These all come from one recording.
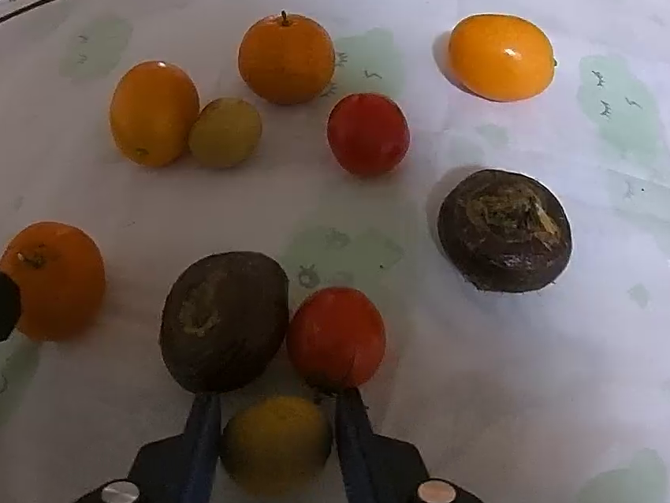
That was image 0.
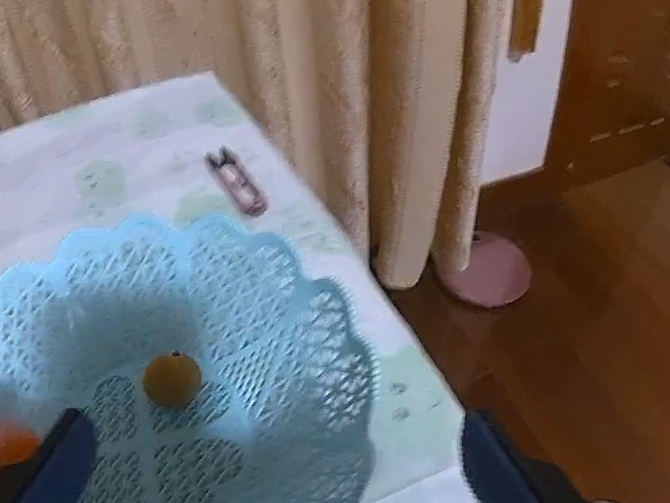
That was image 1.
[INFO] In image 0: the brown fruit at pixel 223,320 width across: 3.5 centimetres.
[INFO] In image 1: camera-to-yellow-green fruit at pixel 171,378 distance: 22.2 centimetres.
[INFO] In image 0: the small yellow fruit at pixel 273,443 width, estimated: 2.8 centimetres.
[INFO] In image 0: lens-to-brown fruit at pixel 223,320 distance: 12.2 centimetres.
